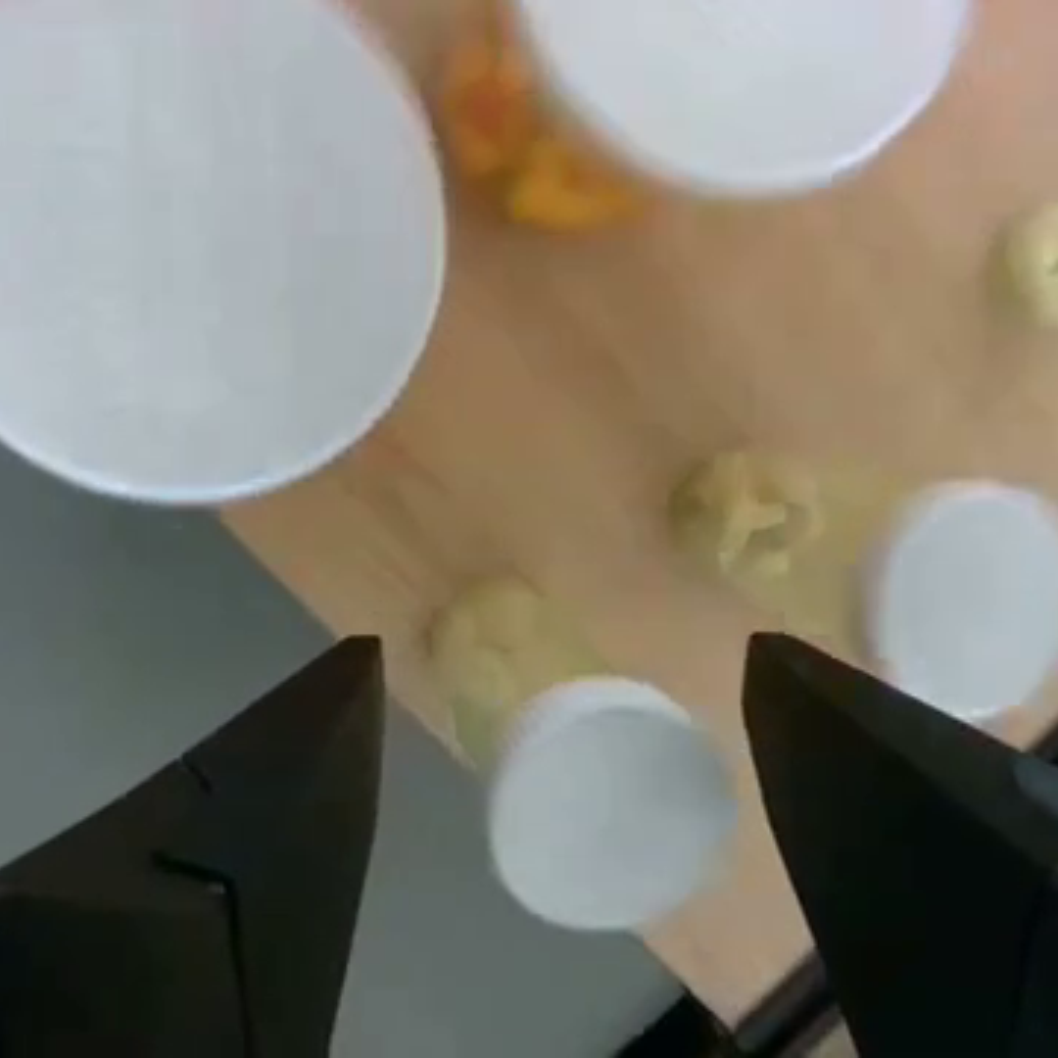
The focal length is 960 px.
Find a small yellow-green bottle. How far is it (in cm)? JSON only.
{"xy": [612, 800], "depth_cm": 9.2}
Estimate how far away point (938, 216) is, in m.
0.159
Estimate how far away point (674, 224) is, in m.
0.150
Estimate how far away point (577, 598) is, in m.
0.157
